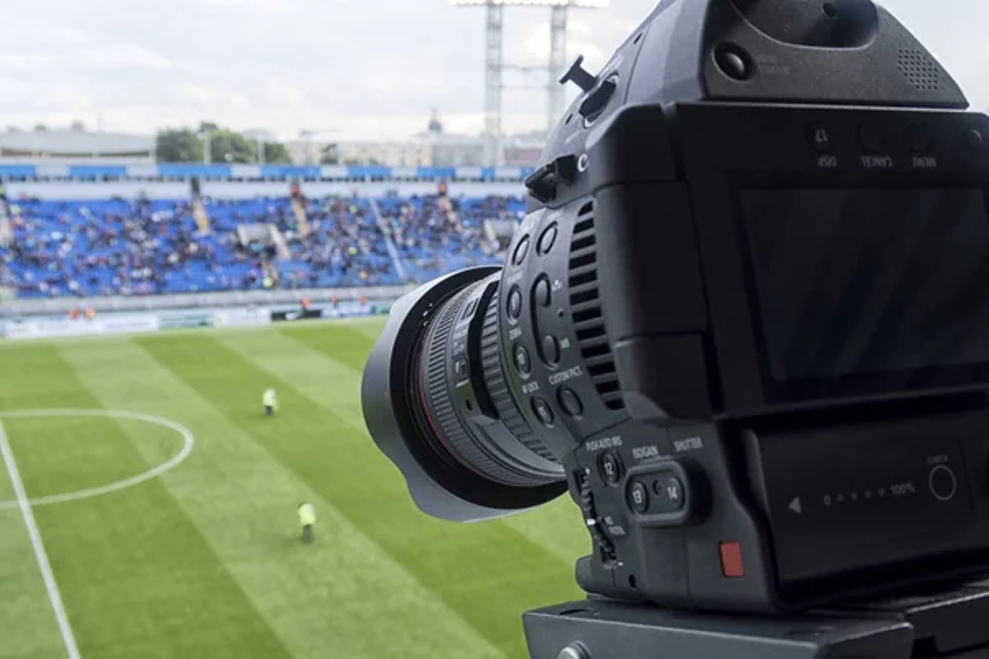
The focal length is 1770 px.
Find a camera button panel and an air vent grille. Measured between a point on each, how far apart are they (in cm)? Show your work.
Camera button panel: at (666, 493), depth ~ 54.7 cm
Air vent grille: at (590, 312), depth ~ 56.6 cm
Difference across the image ~ 6.0 cm
Depth difference = 56.6 - 54.7 = 1.9 cm
Distance = sqrt(difference across the image**2 + depth difference**2) = sqrt(6.0**2 + 1.9**2) = 6.3 cm
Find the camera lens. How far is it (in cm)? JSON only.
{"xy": [455, 404], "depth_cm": 71.5}
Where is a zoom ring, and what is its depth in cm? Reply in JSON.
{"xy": [445, 401], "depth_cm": 72.8}
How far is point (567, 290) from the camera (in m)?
0.57
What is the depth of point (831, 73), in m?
0.56
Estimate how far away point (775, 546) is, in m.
0.52
